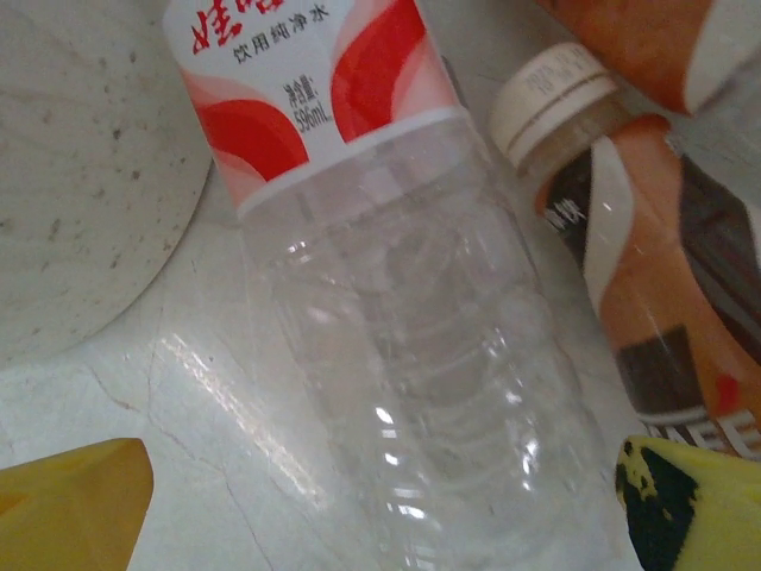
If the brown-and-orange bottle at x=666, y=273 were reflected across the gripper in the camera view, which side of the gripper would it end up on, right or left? left
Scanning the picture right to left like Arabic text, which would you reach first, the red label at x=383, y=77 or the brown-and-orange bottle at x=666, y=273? the brown-and-orange bottle
